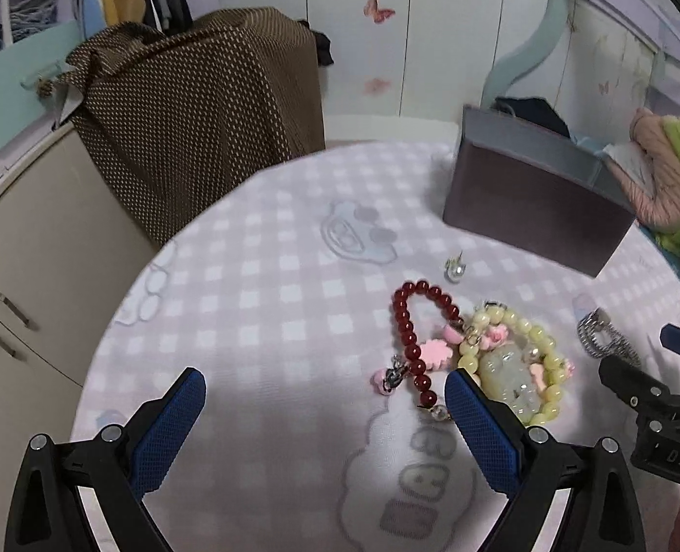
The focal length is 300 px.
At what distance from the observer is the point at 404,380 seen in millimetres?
134

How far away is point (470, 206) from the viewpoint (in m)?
0.188

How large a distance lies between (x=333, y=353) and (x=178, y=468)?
0.316 ft

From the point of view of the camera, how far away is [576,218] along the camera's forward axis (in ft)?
0.503

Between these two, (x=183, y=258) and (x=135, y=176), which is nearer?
(x=183, y=258)

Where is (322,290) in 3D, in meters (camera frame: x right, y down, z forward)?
(-0.010, 0.008, 0.170)

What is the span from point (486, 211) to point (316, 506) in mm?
198

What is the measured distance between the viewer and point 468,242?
19.6 centimetres

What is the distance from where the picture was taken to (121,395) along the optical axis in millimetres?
121

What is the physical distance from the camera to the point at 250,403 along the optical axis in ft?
0.414

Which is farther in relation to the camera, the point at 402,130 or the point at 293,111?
the point at 402,130

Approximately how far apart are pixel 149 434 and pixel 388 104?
1381 mm

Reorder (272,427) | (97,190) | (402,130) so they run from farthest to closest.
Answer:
(402,130) > (97,190) > (272,427)

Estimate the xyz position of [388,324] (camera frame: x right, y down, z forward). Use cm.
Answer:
(2.6, 2.6, 15.5)

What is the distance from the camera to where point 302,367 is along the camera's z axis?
5.48 inches

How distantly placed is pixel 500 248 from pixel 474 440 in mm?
153

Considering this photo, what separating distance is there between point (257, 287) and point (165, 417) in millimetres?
105

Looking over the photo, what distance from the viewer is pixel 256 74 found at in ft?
1.387

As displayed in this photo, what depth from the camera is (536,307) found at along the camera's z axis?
16.0 centimetres

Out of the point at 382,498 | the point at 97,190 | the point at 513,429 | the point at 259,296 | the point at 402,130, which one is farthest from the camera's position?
the point at 402,130

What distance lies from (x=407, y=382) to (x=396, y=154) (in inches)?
8.79

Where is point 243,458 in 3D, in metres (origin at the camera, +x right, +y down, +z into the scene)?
(-0.042, 0.080, 0.109)

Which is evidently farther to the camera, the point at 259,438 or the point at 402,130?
the point at 402,130
